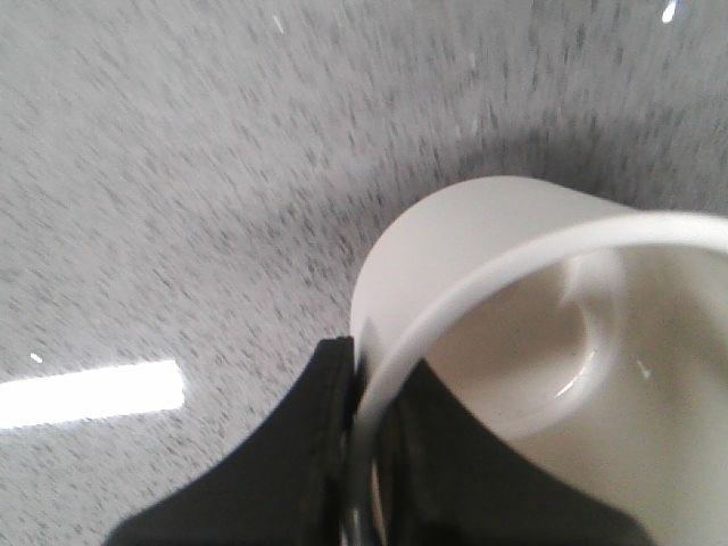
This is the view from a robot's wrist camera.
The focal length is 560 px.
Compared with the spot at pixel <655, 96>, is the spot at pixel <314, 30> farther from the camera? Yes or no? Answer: Yes.
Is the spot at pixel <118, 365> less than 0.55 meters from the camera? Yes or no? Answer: Yes.
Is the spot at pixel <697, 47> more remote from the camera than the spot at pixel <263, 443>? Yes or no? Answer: Yes.
